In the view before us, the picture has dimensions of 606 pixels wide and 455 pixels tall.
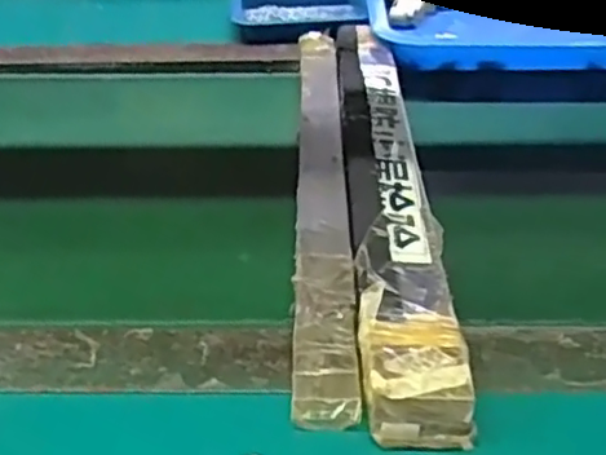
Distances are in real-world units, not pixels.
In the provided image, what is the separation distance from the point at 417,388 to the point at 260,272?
0.18 meters

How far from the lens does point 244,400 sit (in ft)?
1.29

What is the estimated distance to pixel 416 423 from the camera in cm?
36.5

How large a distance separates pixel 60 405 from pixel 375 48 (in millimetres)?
476

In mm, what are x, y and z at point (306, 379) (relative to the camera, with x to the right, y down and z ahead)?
(2, 77, 390)

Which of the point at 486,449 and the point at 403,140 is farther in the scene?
the point at 403,140

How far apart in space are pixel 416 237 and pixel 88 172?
334 millimetres

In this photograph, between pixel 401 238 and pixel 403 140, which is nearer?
pixel 401 238

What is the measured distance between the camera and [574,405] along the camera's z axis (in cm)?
39.1

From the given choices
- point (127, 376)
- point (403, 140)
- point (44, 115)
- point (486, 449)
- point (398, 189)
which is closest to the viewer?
point (486, 449)

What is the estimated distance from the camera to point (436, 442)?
365 millimetres

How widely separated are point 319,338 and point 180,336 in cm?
8.1

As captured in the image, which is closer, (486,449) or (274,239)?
(486,449)

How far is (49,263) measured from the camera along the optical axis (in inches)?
22.70

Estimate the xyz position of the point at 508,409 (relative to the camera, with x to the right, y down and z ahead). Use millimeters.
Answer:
(103, 91, 389)

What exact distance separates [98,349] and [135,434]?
0.214 feet

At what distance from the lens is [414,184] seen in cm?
51.9

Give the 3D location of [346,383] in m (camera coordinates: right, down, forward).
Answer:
(0.022, 0.079, 0.392)

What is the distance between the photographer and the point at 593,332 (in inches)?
17.18

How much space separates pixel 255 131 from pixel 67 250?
0.26 meters

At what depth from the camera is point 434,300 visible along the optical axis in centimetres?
41.6

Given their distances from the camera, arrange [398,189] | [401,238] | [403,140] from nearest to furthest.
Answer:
[401,238] < [398,189] < [403,140]

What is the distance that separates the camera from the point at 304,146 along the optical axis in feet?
1.94
